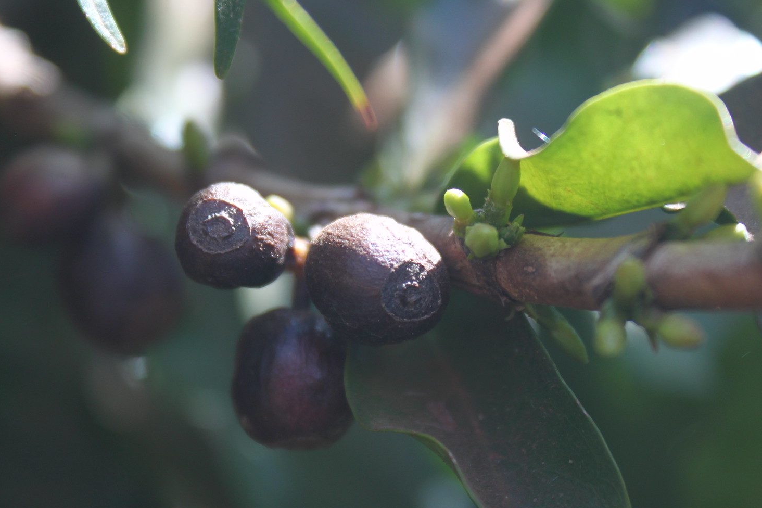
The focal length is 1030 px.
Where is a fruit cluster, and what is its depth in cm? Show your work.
Position in the image: (332, 279)
Endpoints: (219, 183), (349, 421)
Size in pixels = √((349 - 219)² + (421 - 183)²) = 271 px
True size ≈ 2.6 cm
Depth = focal length · true size / size in pixels = 1030 · 2.6 / 271 = 9.9 cm
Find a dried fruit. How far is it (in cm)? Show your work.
Position in the image: (377, 279)
Endpoints: (310, 245), (443, 313)
Size in pixels = √((443 - 310)² + (313 - 245)²) = 149 px
True size ≈ 1.4 cm
Depth = focal length · true size / size in pixels = 1030 · 1.4 / 149 = 9.7 cm
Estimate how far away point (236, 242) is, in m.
0.10
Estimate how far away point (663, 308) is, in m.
0.09
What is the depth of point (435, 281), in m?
0.10
